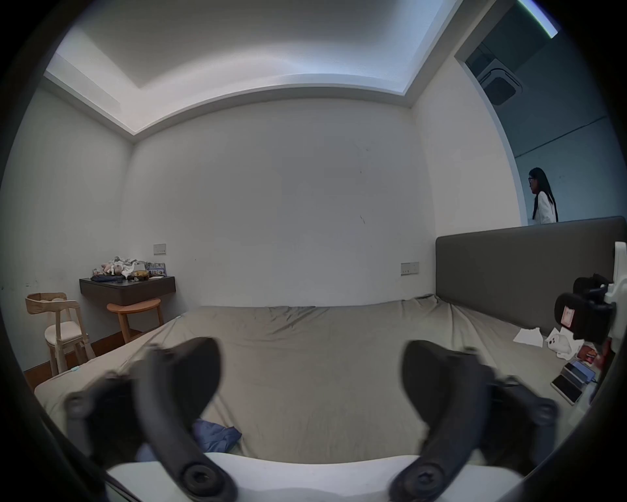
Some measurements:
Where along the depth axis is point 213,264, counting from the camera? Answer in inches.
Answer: I'd estimate 53 in.
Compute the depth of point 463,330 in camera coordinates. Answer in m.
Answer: It's about 0.68 m away.
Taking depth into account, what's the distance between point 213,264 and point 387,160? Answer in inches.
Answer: 66 in or so.
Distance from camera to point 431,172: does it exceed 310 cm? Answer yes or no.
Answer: no
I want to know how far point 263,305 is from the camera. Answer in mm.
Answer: It's 1359 mm away.
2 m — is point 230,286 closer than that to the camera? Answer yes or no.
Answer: yes
